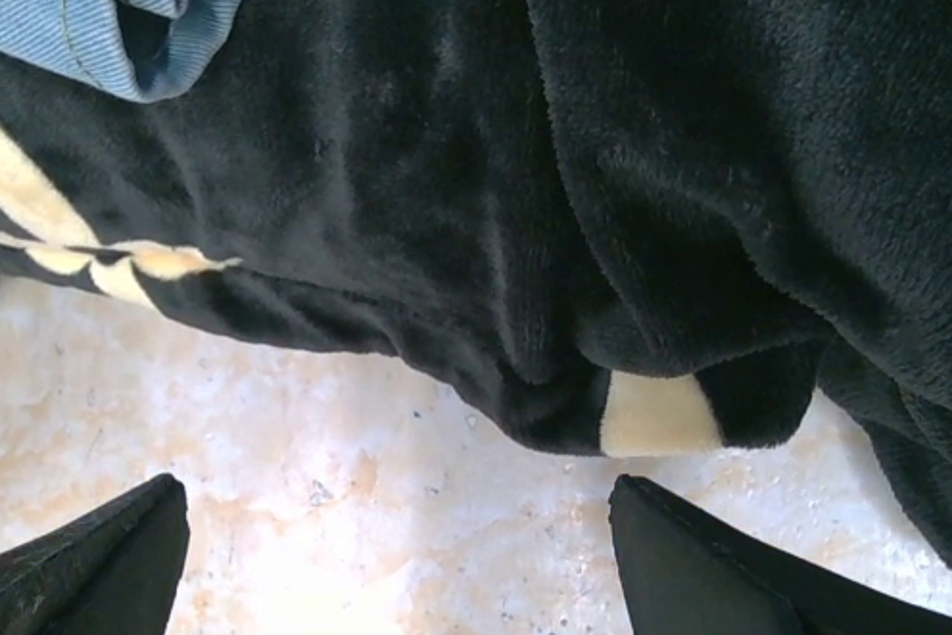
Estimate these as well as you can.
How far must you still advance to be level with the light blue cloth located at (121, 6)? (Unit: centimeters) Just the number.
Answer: 8.0
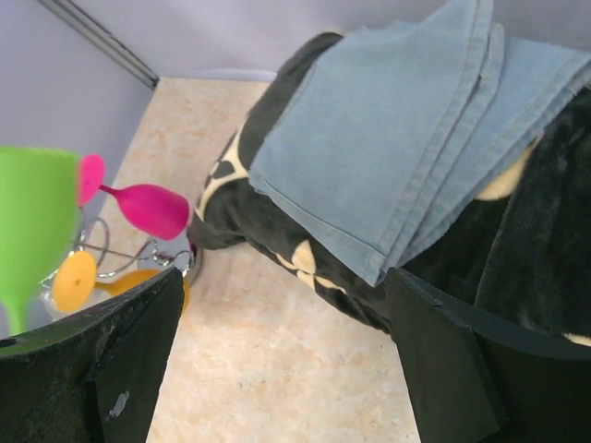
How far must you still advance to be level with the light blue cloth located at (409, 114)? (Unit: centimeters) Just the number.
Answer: 20.1
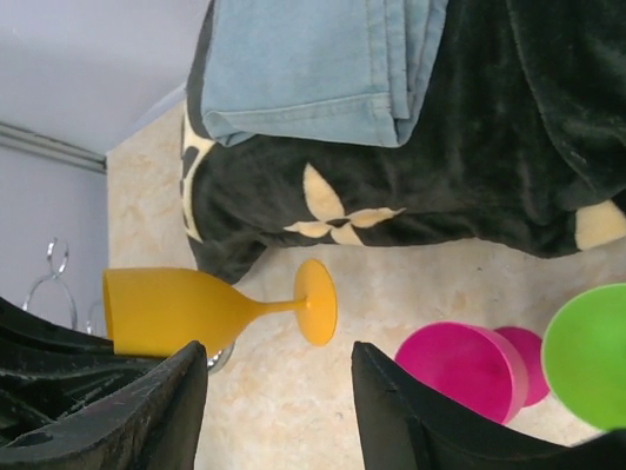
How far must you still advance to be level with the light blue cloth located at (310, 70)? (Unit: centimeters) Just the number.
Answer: 24.2
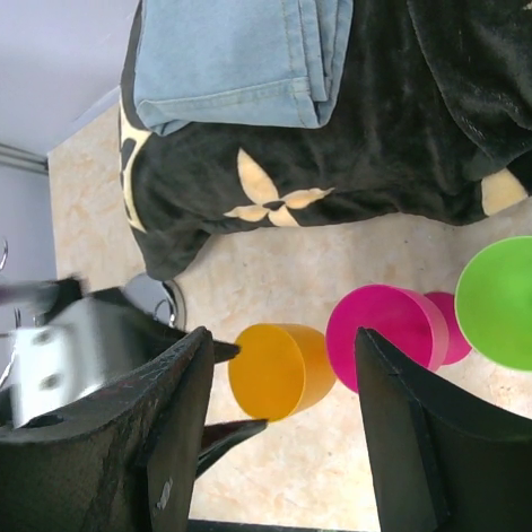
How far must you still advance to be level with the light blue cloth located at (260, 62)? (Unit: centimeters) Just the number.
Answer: 24.4
